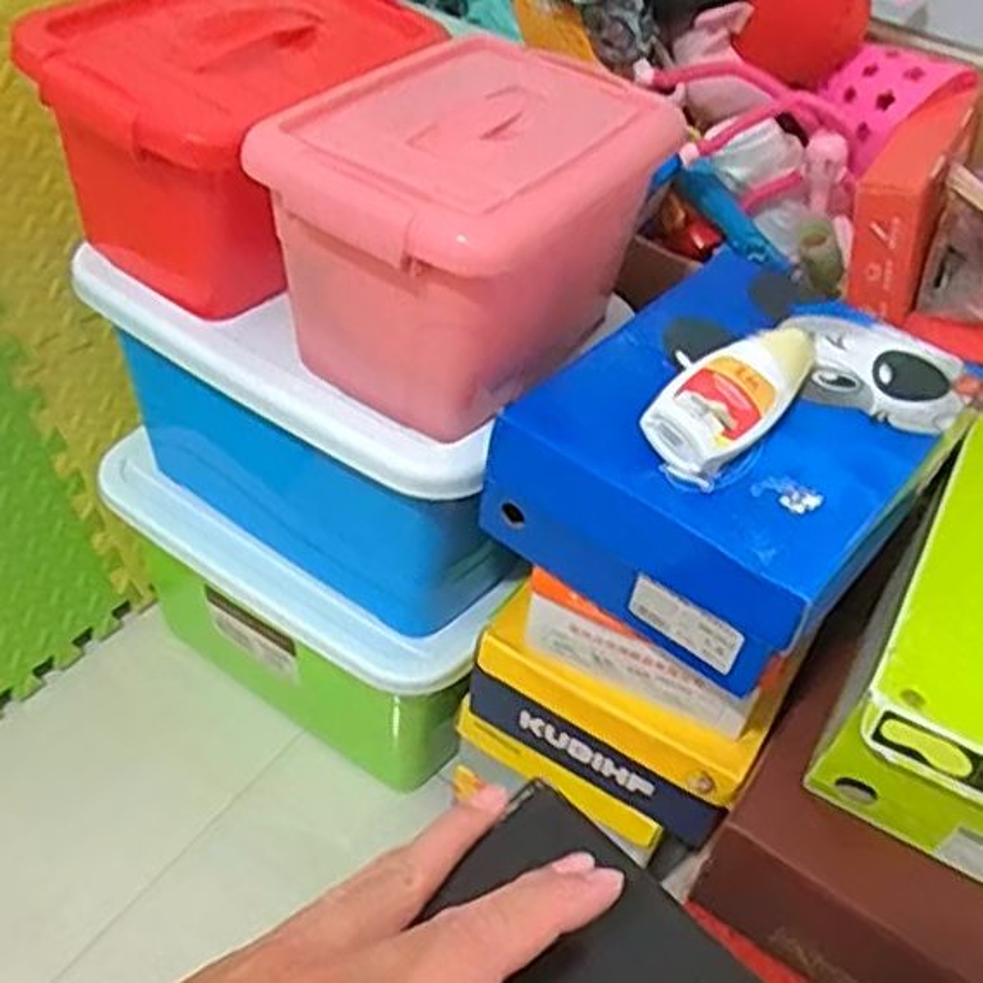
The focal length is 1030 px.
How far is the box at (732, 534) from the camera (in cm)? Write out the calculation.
Opposite edges: (842, 302), (607, 613)
Physical size ≈ 25.4 cm
Size in pixels = sqrt((842 - 607)^2 + (613 - 302)^2) = 390 px
Distance = focal length * physical size / size in pixels = 1030 * 25.4 / 390 = 67.1 cm
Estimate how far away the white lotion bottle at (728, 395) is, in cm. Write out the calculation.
Opposite edges: (657, 455), (809, 334)
Physical size ≈ 11.7 cm
Size in pixels = sqrt((809 - 657)^2 + (455 - 334)^2) = 194 px
Distance = focal length * physical size / size in pixels = 1030 * 11.7 / 194 = 62.1 cm
